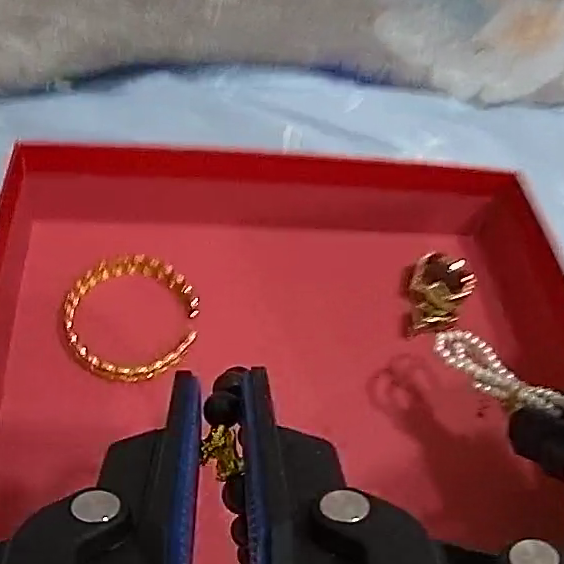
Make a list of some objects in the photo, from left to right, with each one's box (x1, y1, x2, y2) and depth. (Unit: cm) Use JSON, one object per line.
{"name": "gold bangle", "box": [61, 254, 199, 383], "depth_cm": 27.2}
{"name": "gold ring", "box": [406, 252, 477, 337], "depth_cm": 27.4}

